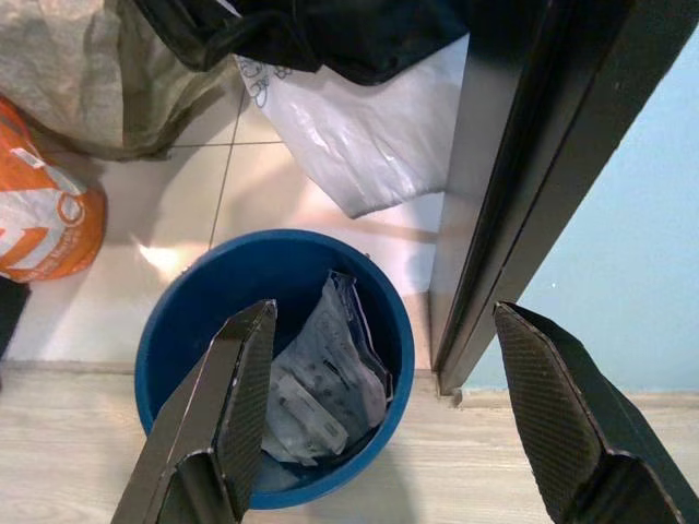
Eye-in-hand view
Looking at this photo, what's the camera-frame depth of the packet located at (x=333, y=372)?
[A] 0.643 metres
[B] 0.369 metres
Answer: [A] 0.643 metres
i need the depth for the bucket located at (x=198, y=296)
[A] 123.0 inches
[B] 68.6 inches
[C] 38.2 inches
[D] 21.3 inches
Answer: [D] 21.3 inches
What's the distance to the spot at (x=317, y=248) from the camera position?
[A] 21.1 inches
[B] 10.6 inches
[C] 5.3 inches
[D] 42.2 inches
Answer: [A] 21.1 inches
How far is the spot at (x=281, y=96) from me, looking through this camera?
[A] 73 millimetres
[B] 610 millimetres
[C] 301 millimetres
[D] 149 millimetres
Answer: [B] 610 millimetres
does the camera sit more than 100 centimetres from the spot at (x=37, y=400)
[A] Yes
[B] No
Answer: [B] No
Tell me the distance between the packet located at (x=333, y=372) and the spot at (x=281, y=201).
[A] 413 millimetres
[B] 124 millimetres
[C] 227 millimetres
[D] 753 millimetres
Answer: [A] 413 millimetres
